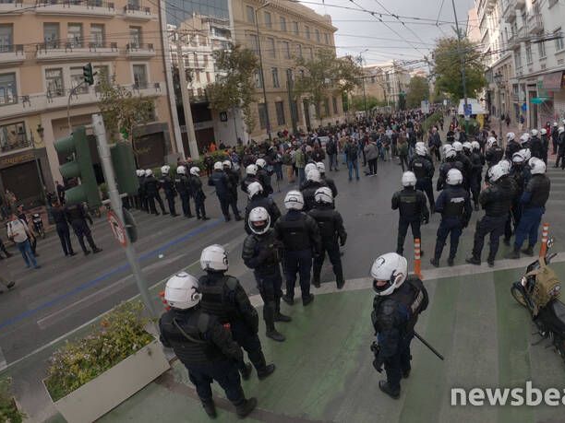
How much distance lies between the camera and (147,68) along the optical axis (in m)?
31.7

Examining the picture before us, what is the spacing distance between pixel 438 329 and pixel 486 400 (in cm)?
146

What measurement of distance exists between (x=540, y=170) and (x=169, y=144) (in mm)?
29778

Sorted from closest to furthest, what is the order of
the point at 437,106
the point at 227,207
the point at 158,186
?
the point at 227,207, the point at 158,186, the point at 437,106

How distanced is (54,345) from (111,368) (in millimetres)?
2943

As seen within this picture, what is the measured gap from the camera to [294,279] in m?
7.05

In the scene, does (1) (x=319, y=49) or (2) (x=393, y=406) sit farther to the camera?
(1) (x=319, y=49)

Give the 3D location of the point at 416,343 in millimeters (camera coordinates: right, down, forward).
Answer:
(1897, 1862, 5703)

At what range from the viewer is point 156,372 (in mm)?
5836

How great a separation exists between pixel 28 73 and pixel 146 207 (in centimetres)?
1462

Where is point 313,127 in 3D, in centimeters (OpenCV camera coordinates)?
(415, -1116, 5439)

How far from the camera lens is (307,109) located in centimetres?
5290

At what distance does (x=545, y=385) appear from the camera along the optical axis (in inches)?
180

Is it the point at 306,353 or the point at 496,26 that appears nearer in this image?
the point at 306,353

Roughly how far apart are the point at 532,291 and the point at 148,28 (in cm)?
3341

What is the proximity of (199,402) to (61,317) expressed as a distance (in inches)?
193

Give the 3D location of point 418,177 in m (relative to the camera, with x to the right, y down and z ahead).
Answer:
(3.79, -0.95, 11.23)

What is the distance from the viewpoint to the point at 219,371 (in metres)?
4.44

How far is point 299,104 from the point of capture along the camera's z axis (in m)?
51.0

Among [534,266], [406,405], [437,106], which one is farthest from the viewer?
[437,106]

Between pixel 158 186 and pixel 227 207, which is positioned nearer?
pixel 227 207

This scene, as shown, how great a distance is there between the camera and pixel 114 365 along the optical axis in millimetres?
5402

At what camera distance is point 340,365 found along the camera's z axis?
546 cm
